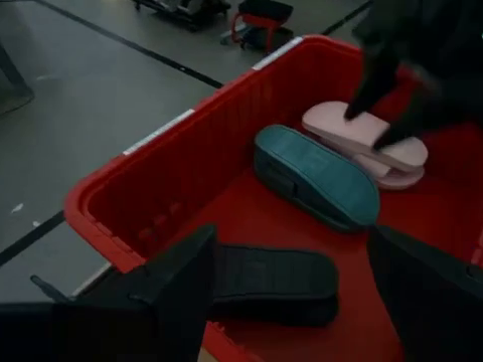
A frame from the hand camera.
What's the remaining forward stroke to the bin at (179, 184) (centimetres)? 40.0
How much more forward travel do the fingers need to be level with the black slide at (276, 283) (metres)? 0.265
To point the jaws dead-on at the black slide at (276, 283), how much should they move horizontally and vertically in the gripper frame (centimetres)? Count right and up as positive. [0.5, -21.6]
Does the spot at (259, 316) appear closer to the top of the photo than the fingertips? no
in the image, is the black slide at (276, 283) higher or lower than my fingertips lower
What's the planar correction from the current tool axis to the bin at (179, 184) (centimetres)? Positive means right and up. [-14.8, -12.6]
